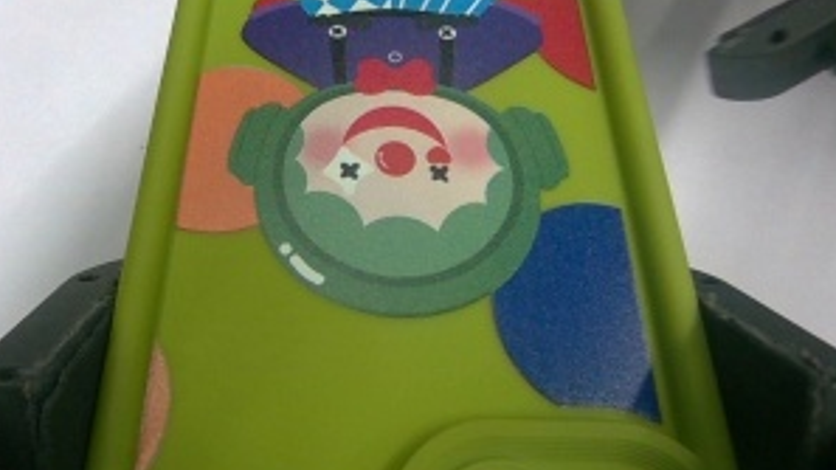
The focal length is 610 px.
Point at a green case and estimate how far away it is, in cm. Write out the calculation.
Location: (412, 409)
Edge pixels: (130, 253), (682, 253)
Apparent size = 682 − 130 = 552 px
Physical size ≈ 6.6 cm
Depth = focal length × physical size ÷ apparent size = 610 × 6.6 ÷ 552 = 7.3 cm
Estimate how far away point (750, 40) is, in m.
0.12
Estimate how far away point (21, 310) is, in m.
0.17
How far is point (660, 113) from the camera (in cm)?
21.3
